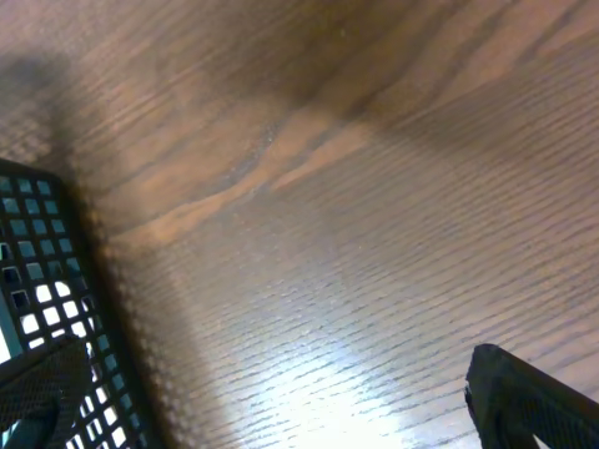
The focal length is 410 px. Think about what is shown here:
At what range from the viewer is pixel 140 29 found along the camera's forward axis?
0.239m

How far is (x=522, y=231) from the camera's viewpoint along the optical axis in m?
0.210

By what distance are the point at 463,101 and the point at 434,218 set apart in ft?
0.203

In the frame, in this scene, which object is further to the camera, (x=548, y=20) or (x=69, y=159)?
(x=69, y=159)

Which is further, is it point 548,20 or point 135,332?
point 135,332

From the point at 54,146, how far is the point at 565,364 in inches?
12.59

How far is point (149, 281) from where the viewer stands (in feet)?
0.806

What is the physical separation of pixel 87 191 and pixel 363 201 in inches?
6.78

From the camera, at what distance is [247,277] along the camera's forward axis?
0.235 m

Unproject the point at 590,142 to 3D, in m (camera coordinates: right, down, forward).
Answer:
(0.141, -0.040, 0.203)

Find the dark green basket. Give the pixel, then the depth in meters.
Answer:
[30,250], 0.200 meters

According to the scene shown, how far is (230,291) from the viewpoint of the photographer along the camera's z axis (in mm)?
237

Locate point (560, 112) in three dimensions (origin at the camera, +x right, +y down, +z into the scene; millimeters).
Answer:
(128, -55, 205)

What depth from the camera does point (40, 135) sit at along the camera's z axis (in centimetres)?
25.4

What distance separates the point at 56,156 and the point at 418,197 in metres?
0.225

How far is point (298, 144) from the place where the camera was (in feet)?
0.744

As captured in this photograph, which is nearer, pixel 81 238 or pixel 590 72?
pixel 590 72

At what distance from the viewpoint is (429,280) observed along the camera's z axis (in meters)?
0.218
